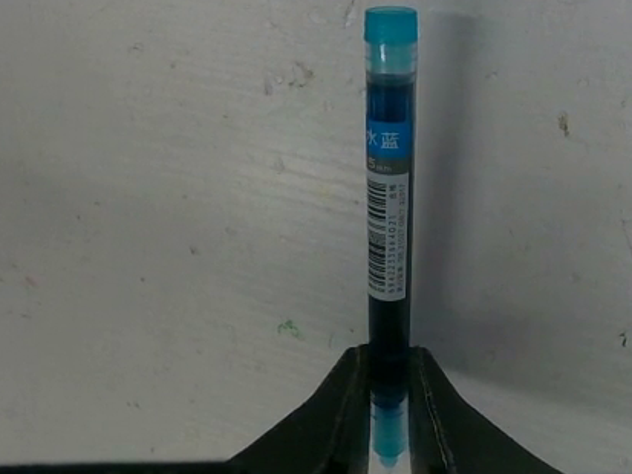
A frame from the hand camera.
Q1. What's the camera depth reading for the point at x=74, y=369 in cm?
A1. Approximately 20.4 cm.

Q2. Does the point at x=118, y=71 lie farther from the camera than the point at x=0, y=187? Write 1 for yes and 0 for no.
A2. 0

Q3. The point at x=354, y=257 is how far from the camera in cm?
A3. Estimated at 15.1 cm.

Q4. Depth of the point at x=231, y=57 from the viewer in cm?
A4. It's 14.1 cm away.

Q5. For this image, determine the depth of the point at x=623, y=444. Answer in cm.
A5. 14.5 cm, roughly.

